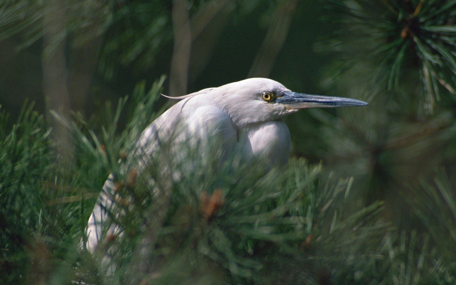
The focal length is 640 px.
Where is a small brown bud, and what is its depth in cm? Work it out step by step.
Location: (210, 203)
Opposite edges: (203, 216), (219, 189)
Apparent size = sqrt((219 - 203)^2 + (216 - 189)^2) = 31 px
Actual size ≈ 2.8 cm
Distance = focal length * actual size / apparent size = 640 * 2.8 / 31 = 57.8 cm
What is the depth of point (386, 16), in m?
0.80
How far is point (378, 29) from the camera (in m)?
0.81
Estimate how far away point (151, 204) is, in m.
0.59
